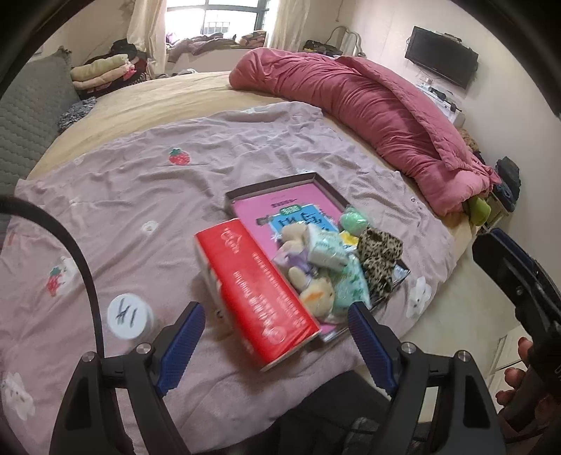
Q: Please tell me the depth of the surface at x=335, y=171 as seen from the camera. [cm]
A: 51.8 centimeters
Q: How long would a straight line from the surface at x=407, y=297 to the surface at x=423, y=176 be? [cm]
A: 41.7 centimeters
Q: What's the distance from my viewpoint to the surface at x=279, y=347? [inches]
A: 7.5 inches
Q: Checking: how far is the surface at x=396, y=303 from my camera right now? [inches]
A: 13.2 inches
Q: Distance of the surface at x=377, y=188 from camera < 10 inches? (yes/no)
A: No
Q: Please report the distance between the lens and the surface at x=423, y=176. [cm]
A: 53.3 centimeters
